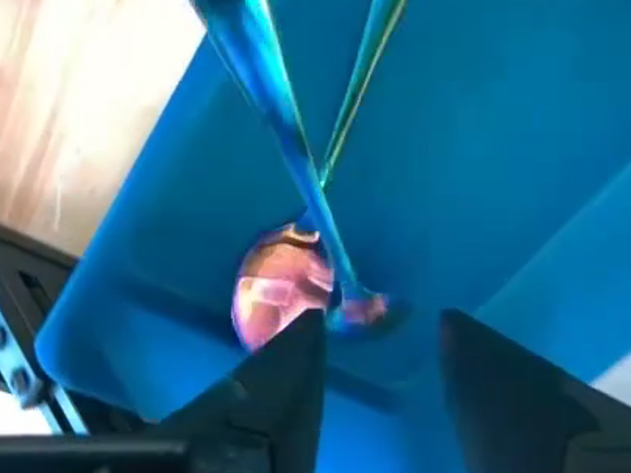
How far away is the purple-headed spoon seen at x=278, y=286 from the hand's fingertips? From the fingertips, the distance to the purple-headed spoon seen at x=278, y=286 comes to 0.104 metres.
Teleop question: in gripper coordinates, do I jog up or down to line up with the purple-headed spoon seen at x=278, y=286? In the gripper's frame, the vertical direction toward the purple-headed spoon seen at x=278, y=286 is down.
